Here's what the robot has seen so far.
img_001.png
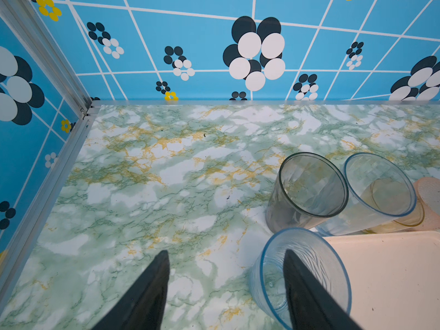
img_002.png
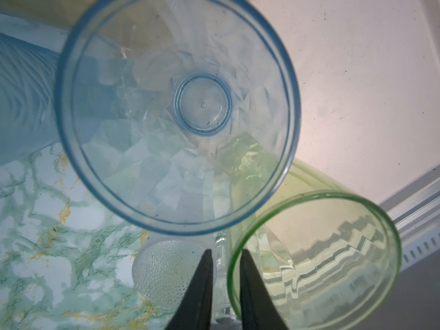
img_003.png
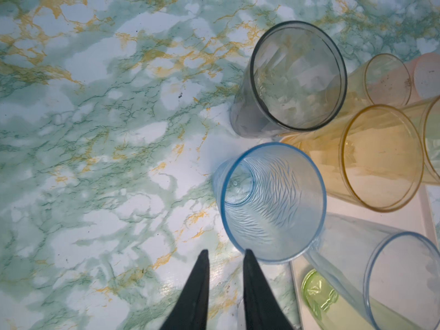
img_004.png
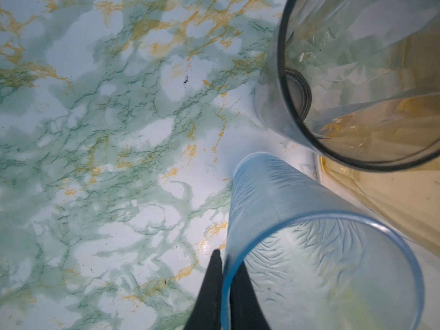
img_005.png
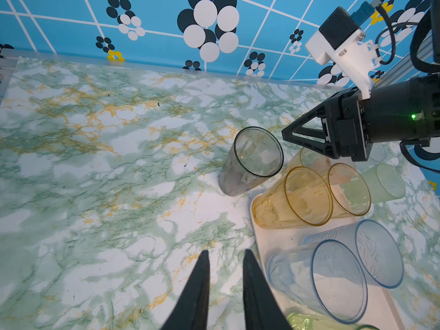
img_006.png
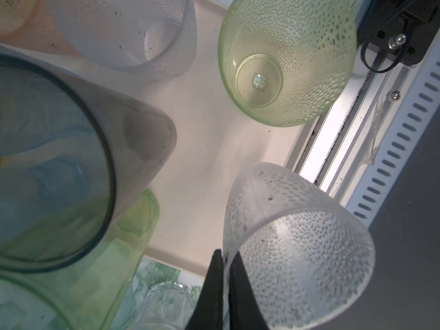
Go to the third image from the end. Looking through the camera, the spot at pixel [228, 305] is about 76 millimeters away.
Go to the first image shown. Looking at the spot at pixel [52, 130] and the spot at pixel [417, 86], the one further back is the spot at pixel [417, 86].
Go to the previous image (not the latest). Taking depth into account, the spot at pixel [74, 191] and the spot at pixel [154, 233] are 150 millimeters apart.
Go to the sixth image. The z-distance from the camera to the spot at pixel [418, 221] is 225 millimeters.
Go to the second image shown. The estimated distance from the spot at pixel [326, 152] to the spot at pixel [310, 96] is 66 millimeters.
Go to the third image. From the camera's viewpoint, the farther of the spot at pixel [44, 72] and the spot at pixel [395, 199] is the spot at pixel [44, 72].
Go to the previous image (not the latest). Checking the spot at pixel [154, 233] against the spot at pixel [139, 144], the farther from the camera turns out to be the spot at pixel [139, 144].
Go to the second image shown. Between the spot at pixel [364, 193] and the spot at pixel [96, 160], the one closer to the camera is the spot at pixel [96, 160].
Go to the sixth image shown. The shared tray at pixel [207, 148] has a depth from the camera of 210 millimeters.
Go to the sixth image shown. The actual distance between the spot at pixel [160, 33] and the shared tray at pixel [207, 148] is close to 121 millimeters.
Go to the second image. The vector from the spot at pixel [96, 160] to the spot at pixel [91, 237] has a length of 233 millimeters.
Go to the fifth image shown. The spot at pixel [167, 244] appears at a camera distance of 330 millimeters.
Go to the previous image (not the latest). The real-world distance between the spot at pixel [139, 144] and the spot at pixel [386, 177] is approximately 532 millimeters.
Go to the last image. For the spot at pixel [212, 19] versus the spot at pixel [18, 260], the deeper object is the spot at pixel [212, 19].
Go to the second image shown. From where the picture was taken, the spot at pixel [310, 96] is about 194 millimeters away.
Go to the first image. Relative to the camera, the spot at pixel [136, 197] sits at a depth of 362 millimeters.
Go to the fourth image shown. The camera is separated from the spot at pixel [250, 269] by 134 millimeters.
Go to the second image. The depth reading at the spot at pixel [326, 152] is 216 millimeters.
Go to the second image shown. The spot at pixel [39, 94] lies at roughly 109 millimeters from the camera.
